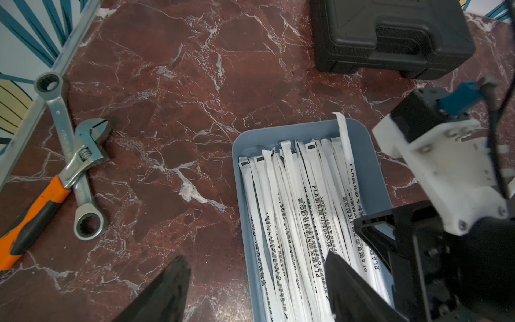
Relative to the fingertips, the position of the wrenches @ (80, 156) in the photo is higher.
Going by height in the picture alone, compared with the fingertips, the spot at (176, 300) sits lower.
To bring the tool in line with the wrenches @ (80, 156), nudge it left.
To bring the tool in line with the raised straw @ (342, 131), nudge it right.
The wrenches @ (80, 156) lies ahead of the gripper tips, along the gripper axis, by 14.3 cm.
